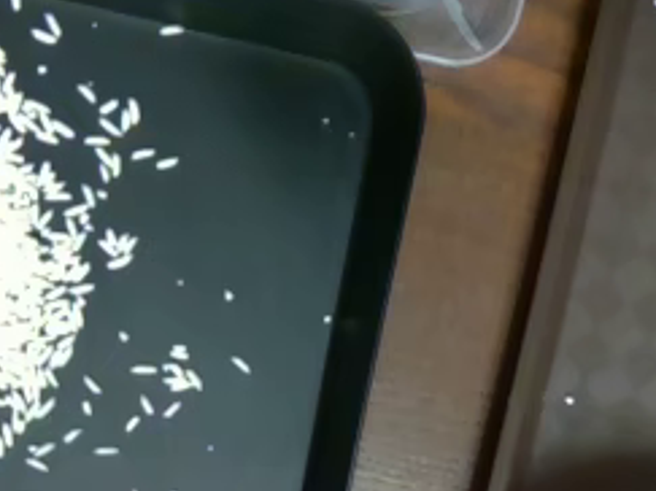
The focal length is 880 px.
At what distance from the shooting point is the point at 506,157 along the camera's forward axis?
0.262m

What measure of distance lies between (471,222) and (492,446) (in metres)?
0.070

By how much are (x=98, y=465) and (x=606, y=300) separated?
15.9 cm

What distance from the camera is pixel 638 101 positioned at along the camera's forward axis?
0.854 ft

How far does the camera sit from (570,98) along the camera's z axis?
0.261 m

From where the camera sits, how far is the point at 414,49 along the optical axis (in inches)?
10.09

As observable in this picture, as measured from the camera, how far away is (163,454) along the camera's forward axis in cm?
26.3

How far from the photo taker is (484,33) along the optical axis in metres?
0.255

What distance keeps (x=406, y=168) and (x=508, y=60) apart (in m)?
0.046

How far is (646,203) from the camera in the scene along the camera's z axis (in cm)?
26.2

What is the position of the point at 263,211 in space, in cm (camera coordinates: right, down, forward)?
(-1.7, -0.9, 26.0)

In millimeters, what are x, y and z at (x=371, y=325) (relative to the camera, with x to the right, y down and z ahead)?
(13, 23, 257)

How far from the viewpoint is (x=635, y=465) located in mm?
267

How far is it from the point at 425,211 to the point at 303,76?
0.052 meters

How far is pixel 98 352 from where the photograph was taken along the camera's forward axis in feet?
0.856

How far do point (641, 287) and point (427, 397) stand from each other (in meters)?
0.075

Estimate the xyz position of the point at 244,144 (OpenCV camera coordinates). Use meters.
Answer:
(-0.022, -0.028, 0.259)

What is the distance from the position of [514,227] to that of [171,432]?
0.118m
